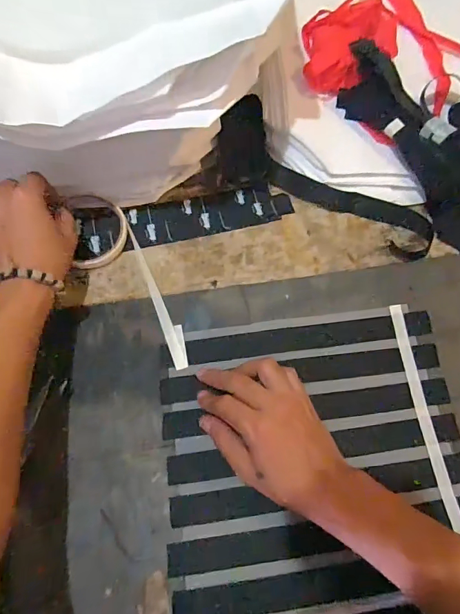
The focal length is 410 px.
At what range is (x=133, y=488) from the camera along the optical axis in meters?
0.372

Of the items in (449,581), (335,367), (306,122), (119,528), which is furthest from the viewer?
(306,122)

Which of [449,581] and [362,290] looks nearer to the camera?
[449,581]

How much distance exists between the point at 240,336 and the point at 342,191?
0.206 meters

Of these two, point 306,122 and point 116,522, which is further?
point 306,122

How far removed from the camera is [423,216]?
0.462 meters

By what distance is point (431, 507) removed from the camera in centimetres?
37.1

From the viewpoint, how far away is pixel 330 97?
1.590ft

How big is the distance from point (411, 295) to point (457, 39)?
1.114 feet

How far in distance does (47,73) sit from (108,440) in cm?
32.2

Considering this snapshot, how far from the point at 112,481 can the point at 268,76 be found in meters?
0.473

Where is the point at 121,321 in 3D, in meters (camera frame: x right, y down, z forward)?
(-0.113, 0.015, 0.431)

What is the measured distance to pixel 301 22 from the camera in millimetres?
518

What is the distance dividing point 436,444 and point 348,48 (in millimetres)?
445

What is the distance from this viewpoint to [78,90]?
35.0 centimetres

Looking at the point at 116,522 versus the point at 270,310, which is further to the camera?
the point at 270,310

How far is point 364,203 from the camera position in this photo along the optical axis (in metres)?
0.477

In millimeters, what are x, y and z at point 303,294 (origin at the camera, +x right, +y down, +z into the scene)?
(79, -13, 442)

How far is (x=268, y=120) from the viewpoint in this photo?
0.480 meters

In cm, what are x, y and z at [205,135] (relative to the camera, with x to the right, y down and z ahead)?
(-2.8, -19.5, 47.6)

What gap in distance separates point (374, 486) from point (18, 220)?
1.248ft

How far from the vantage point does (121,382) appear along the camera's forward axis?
40.6 cm

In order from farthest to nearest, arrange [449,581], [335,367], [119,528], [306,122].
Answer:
[306,122] → [335,367] → [119,528] → [449,581]
